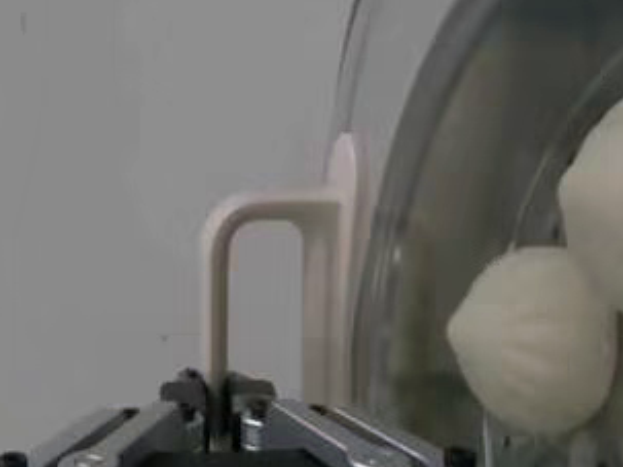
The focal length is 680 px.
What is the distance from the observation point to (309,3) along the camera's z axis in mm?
517

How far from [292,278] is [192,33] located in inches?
7.95

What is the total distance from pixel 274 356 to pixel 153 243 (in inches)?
5.10

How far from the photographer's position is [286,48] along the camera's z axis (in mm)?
516

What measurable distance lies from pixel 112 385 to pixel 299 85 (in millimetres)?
274

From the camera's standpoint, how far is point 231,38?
1.669 ft

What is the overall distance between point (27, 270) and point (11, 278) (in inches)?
0.57

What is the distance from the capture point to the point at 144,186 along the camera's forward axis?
50.5cm

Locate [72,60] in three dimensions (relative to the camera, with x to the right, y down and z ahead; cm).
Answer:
(-18.1, -13.2, 48.9)

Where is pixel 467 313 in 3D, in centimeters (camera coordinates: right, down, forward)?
(6.4, 3.4, 30.5)

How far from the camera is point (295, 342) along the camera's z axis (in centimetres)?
53.5

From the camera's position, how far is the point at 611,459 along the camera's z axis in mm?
281

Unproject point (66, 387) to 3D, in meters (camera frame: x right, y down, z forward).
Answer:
(-0.192, 0.122, 0.507)

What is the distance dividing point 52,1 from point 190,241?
21.1 cm

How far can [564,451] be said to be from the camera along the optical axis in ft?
1.00

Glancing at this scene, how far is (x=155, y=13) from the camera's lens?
0.50 m

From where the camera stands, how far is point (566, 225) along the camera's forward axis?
0.24 meters

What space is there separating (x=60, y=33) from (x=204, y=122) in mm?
129
